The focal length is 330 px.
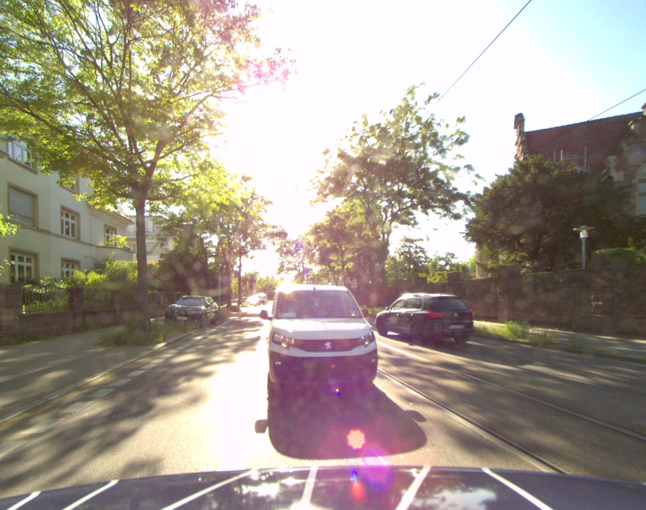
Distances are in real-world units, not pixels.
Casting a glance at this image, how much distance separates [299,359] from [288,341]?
325 millimetres

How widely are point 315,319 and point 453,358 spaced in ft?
14.1

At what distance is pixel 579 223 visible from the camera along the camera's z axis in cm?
1689

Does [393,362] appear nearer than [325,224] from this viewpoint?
Yes

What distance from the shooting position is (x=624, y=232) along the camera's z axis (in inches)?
703

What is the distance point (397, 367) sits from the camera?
743 centimetres

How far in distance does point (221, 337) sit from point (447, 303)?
344 inches

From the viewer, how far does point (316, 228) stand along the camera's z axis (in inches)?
1293

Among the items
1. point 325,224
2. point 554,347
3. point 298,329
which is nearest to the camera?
point 298,329

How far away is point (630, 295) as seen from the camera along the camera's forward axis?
10448 millimetres

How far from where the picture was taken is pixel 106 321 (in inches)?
587

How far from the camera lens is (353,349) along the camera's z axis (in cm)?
526

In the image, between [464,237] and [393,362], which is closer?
[393,362]

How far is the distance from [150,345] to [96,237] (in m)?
17.9

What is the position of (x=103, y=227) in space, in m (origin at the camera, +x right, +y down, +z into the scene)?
(-16.66, -1.99, 25.32)

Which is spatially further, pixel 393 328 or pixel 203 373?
pixel 393 328

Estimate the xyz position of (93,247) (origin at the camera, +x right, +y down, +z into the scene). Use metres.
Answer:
(-16.31, -0.46, 23.54)

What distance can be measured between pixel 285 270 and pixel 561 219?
206 ft

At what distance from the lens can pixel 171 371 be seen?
7.27 metres

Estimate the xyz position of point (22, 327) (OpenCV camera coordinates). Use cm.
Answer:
(-927, 224, 983)

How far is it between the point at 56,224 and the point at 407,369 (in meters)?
22.1

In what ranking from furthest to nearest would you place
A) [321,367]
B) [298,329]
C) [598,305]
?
[598,305] > [298,329] > [321,367]

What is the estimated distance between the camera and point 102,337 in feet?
39.3
